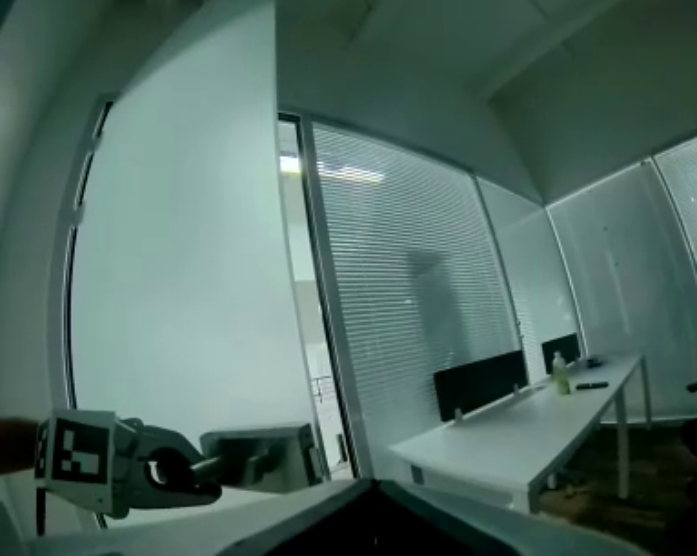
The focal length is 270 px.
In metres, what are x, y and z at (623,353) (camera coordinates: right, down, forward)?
(2.154, 0.479, 1.487)

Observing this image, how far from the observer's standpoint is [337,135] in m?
1.42

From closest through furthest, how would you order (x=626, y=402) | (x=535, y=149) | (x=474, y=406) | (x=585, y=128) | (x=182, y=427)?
(x=182, y=427) → (x=474, y=406) → (x=626, y=402) → (x=585, y=128) → (x=535, y=149)

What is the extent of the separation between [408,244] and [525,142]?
230.8cm

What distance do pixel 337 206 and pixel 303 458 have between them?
112.0cm

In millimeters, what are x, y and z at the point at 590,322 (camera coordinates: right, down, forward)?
(2191, 303, 1928)

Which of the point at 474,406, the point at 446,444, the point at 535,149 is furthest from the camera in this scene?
the point at 535,149

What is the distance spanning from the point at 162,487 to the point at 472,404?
1.26m

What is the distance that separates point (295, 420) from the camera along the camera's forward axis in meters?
0.84

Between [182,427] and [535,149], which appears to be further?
[535,149]

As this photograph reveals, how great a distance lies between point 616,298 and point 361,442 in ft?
8.11

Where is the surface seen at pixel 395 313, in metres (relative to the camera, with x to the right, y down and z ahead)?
(0.205, 0.151, 1.169)

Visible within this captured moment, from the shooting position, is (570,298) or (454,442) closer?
(454,442)

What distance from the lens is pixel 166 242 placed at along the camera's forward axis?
87.9 centimetres

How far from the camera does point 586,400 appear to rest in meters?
0.81

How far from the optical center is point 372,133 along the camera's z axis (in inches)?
59.88

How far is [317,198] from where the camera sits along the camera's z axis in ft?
3.88

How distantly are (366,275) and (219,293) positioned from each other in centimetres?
58.5

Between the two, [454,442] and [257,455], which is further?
[454,442]

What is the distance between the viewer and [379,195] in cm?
138.6

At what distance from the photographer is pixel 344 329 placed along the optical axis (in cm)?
102.5

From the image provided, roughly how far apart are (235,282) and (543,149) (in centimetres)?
301.6

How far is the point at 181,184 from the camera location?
96.8cm
